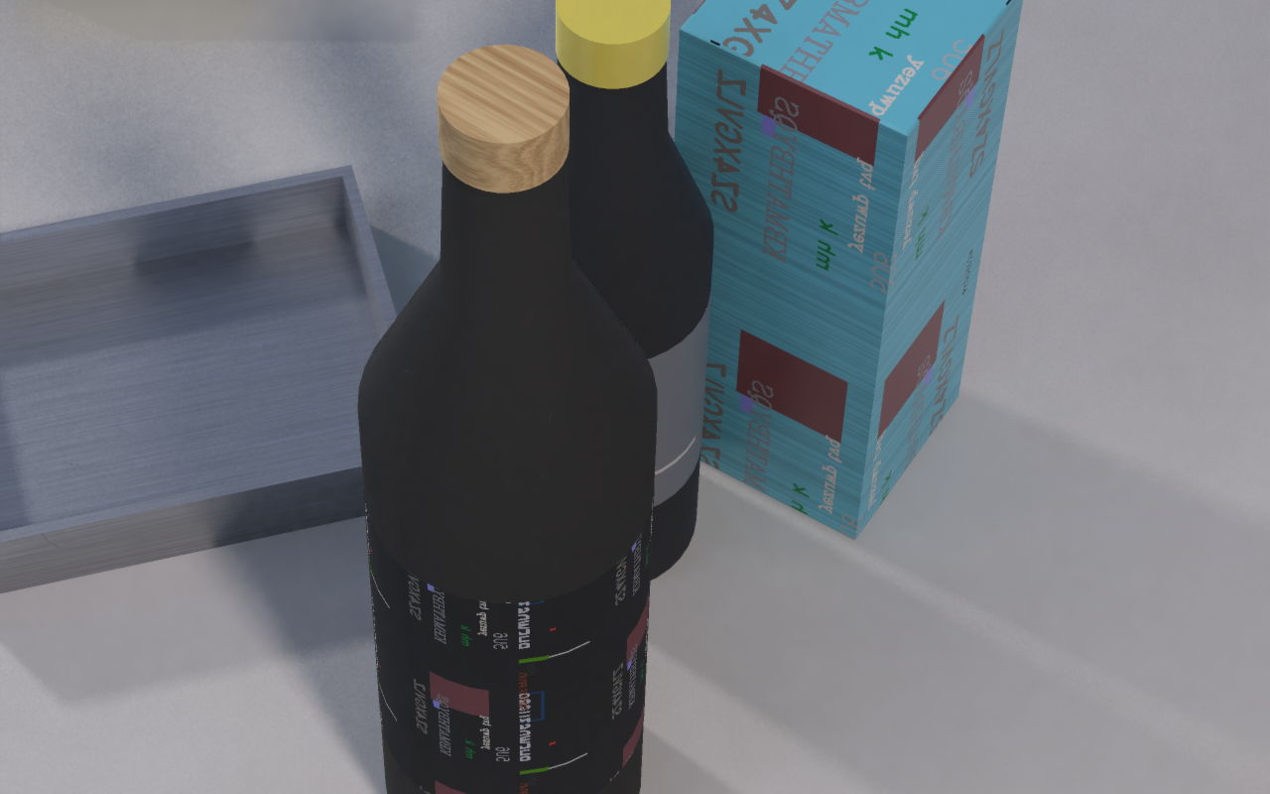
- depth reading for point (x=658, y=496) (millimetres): 1008
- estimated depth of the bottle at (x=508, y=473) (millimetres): 822
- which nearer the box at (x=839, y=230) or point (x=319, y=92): box at (x=839, y=230)
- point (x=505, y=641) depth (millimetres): 872
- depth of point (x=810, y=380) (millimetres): 1006
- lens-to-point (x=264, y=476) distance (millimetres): 1031
